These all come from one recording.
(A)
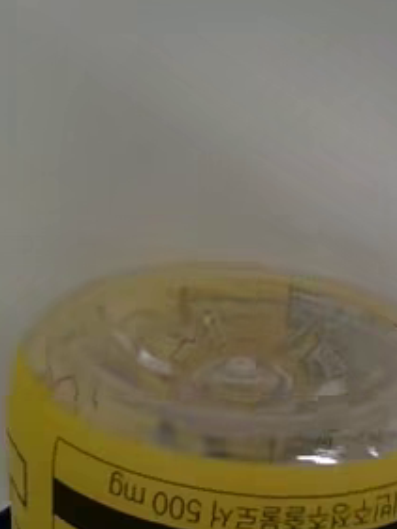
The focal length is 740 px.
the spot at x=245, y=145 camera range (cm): 12.5
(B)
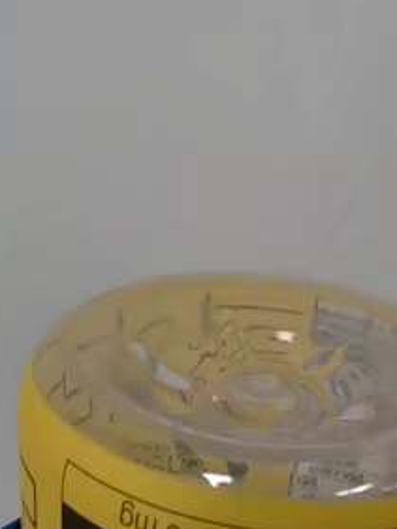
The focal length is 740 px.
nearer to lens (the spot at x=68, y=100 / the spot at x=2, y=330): spot at x=68, y=100
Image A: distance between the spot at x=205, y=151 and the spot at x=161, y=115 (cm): 1.0
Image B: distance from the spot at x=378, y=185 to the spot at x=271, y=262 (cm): 6.4
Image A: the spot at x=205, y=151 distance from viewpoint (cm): 12.7
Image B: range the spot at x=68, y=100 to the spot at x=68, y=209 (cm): 5.5
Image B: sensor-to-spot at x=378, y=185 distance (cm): 33.9
